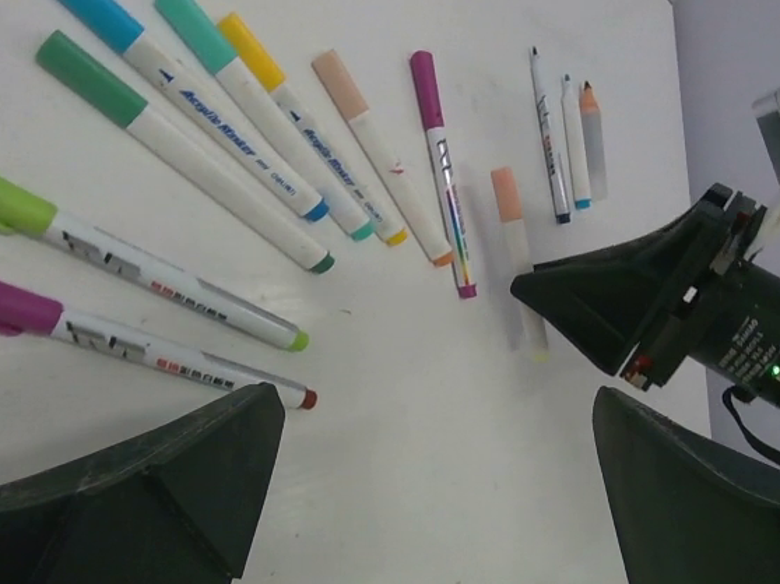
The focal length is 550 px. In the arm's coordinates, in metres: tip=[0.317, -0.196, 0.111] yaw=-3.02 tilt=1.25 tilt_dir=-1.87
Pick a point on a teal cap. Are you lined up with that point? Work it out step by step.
Teal cap: at (211, 49)
Spot straight below the gripper: (237, 400)
Gap right in the image ~ -0.028 m
Gap up in the image ~ 0.133 m
Image right, in the arm's axes = (cos(yaw), sin(yaw)) = (cos(-3.02), sin(-3.02)) = (-0.993, -0.121)
Image up, in the arm's axes = (-sin(yaw), cos(yaw)) = (0.121, -0.993)
Move = gap right * image right + gap up * image up = -0.028 * (-0.993, -0.121) + 0.133 * (0.121, -0.993) = (0.044, -0.129) m
New position = tip + move = (0.317, -0.196) + (0.044, -0.129) = (0.361, -0.325) m
Distance to move = sqrt(0.044**2 + (-0.129)**2) = 0.136 m
Lined up (within 0.02 m)? 0.136 >= 0.02, so no
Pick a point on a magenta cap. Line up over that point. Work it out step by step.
Magenta cap: at (422, 60)
Spot straight below the gripper: (237, 400)
Gap right in the image ~ 0.087 m
Gap up in the image ~ 0.192 m
Image right, in the arm's axes = (cos(yaw), sin(yaw)) = (cos(-3.02), sin(-3.02)) = (-0.993, -0.121)
Image up, in the arm's axes = (-sin(yaw), cos(yaw)) = (0.121, -0.993)
Move = gap right * image right + gap up * image up = 0.087 * (-0.993, -0.121) + 0.192 * (0.121, -0.993) = (-0.063, -0.201) m
New position = tip + move = (0.317, -0.196) + (-0.063, -0.201) = (0.254, -0.397) m
Distance to move = sqrt((-0.063)**2 + (-0.201)**2) = 0.211 m
Lined up before moving (within 0.02 m)? 0.211 >= 0.02, so no
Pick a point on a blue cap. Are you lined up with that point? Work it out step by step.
Blue cap: at (115, 32)
Spot straight below the gripper: (237, 400)
Gap right in the image ~ -0.061 m
Gap up in the image ~ 0.122 m
Image right, in the arm's axes = (cos(yaw), sin(yaw)) = (cos(-3.02), sin(-3.02)) = (-0.993, -0.121)
Image up, in the arm's axes = (-sin(yaw), cos(yaw)) = (0.121, -0.993)
Move = gap right * image right + gap up * image up = -0.061 * (-0.993, -0.121) + 0.122 * (0.121, -0.993) = (0.075, -0.114) m
New position = tip + move = (0.317, -0.196) + (0.075, -0.114) = (0.392, -0.310) m
Distance to move = sqrt(0.075**2 + (-0.114)**2) = 0.136 m
Lined up (within 0.02 m)? 0.136 >= 0.02, so no
